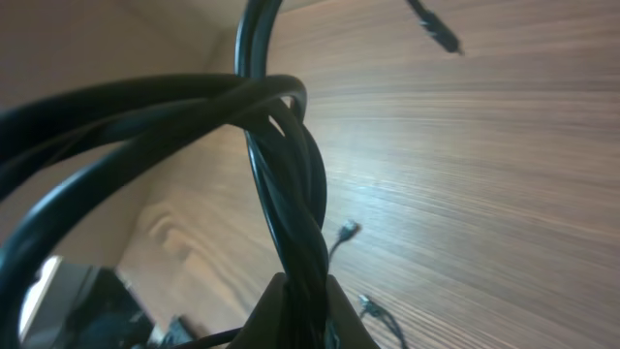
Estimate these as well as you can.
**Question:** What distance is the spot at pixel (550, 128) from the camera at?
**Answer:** 33.6 cm.

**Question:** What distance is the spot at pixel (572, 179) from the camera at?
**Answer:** 31.0 cm.

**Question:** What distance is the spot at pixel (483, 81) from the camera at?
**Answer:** 40.1 cm.

